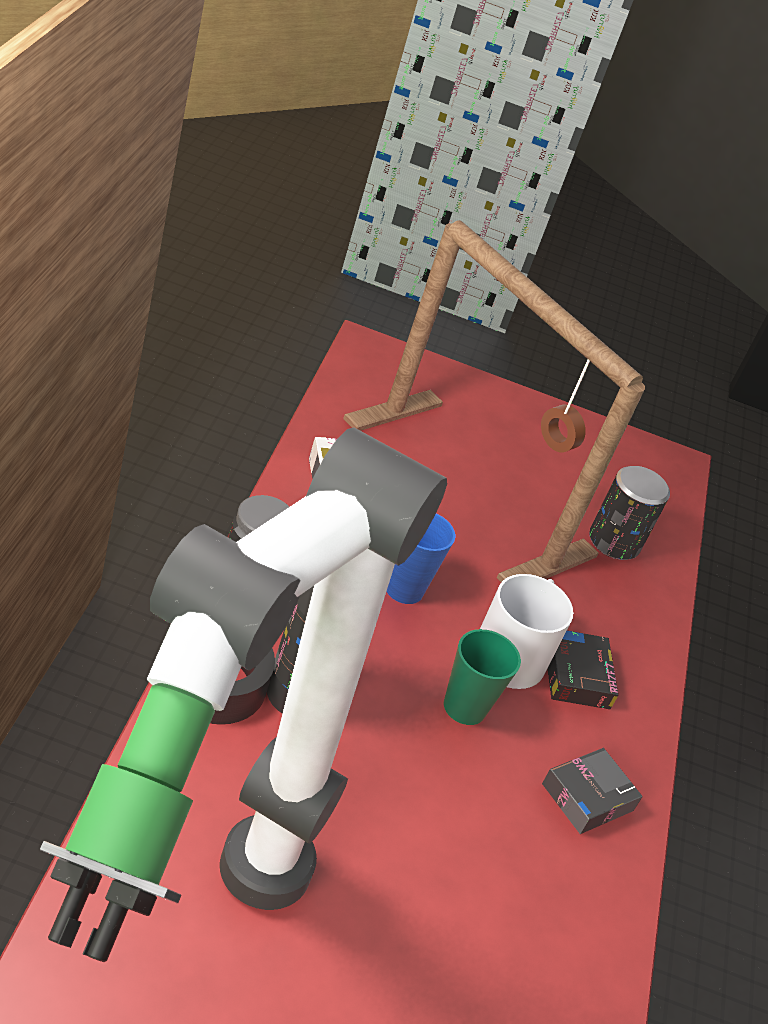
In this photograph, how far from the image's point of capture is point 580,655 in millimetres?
1658

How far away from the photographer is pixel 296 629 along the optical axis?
4.717ft

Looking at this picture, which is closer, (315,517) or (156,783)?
(156,783)

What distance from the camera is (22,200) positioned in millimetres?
1482

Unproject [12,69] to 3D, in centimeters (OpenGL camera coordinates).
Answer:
(-35.6, 42.4, -132.9)

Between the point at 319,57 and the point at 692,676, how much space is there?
230.9 centimetres

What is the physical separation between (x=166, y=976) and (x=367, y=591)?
476 mm

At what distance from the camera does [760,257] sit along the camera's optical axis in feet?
13.305

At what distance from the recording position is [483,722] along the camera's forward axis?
1578 mm

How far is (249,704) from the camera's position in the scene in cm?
147.7

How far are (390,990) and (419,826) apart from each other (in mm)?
193

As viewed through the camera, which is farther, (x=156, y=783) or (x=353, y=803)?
(x=353, y=803)

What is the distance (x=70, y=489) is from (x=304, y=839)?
1022 mm

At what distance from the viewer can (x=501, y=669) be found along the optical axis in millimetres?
1564

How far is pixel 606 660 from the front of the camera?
5.457ft

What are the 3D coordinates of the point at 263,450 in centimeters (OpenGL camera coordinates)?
(-26.3, 13.4, -302.5)

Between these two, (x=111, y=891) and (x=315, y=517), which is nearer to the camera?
(x=111, y=891)

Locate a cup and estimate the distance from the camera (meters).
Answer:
(422, 563), 1.630 meters
